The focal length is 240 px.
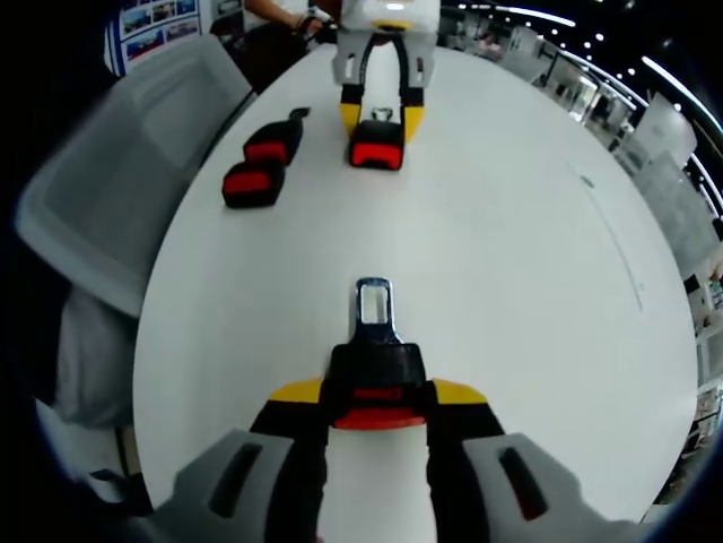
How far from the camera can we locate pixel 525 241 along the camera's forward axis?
0.186 meters

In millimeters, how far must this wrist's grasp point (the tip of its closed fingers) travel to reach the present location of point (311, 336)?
50

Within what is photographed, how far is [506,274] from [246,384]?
0.202 meters

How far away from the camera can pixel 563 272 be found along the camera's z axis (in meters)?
0.174

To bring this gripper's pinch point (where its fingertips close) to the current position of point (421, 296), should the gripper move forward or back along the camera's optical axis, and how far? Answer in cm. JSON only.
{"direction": "forward", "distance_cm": 3.1}

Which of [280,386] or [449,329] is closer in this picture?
[280,386]

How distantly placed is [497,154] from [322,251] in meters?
0.264

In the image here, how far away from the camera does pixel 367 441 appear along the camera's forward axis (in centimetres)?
11.3

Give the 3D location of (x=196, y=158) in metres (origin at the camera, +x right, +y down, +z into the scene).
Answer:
(-0.239, -0.162, 0.233)

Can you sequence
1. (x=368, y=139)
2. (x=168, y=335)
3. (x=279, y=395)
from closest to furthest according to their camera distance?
(x=279, y=395) < (x=168, y=335) < (x=368, y=139)

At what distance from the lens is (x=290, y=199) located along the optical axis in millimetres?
192

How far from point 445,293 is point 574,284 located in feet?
0.479

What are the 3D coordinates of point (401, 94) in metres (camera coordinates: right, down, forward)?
(0.032, -0.182, 0.186)

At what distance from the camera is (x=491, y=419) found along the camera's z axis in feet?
0.215

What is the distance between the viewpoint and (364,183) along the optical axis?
204 mm

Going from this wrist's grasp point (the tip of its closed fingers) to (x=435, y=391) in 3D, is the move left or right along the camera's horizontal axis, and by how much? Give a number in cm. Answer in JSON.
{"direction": "right", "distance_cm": 2.4}

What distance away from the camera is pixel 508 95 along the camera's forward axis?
0.461m

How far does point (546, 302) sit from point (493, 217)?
90mm

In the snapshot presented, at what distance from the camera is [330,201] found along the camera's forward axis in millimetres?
192

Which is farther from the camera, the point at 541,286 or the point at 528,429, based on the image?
the point at 541,286

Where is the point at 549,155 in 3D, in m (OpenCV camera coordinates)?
(0.313, -0.211, 0.287)

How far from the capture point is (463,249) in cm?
17.6

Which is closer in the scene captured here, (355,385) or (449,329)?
(355,385)

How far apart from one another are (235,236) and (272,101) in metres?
0.315

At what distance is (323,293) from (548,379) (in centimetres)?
17.8

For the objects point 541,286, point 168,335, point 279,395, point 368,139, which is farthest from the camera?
point 368,139

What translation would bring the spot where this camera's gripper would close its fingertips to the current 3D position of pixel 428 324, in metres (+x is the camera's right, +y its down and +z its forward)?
(0.033, -0.032, 0.022)
